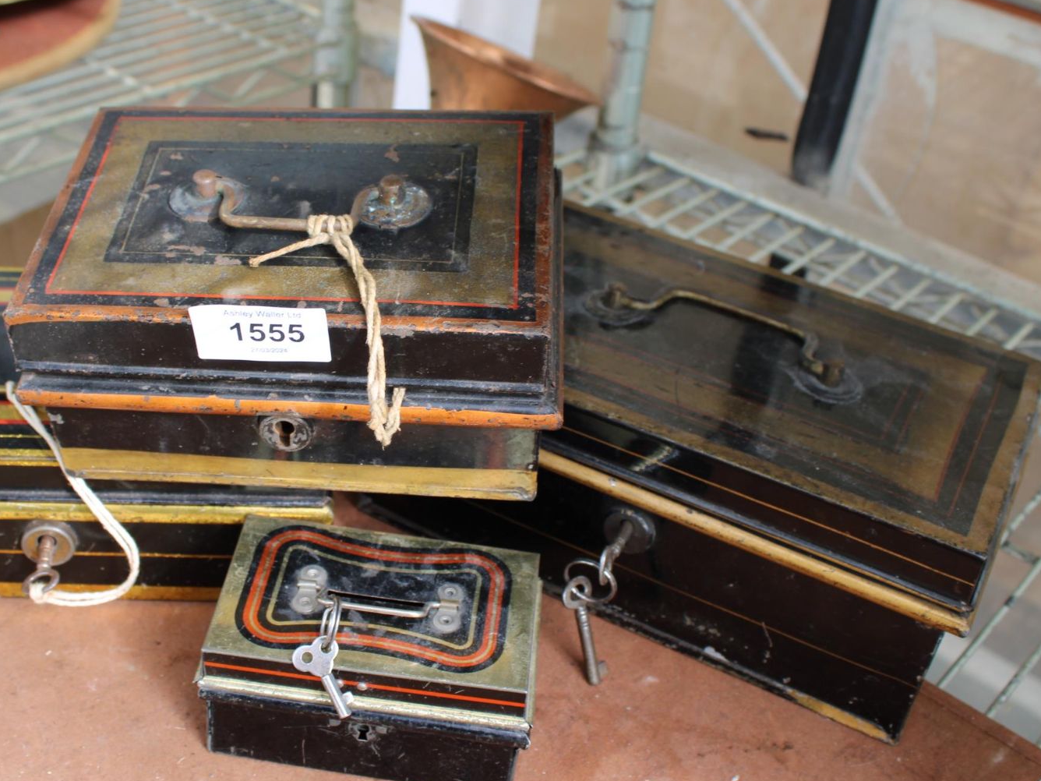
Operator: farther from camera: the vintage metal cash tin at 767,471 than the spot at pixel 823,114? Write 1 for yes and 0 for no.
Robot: 0
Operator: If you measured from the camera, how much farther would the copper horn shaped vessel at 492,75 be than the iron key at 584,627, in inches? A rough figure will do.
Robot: approximately 6 inches
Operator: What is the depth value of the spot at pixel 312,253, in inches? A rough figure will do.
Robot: approximately 26 inches
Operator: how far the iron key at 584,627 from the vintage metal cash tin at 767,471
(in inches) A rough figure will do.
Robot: approximately 4 inches
